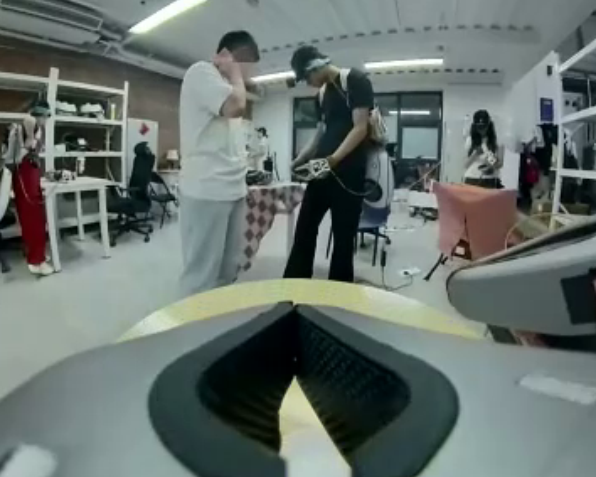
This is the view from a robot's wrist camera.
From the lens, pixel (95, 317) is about 134.8 centimeters away.
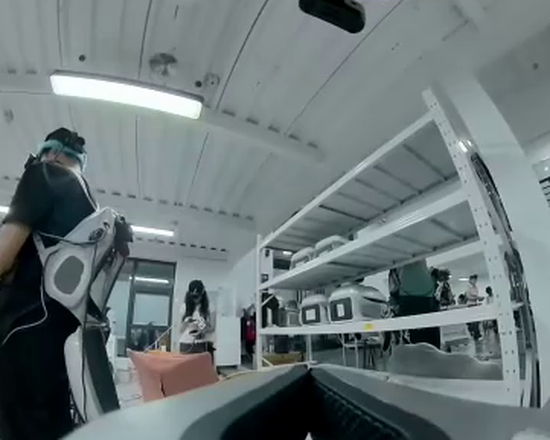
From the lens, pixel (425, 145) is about 99.7 centimeters away.
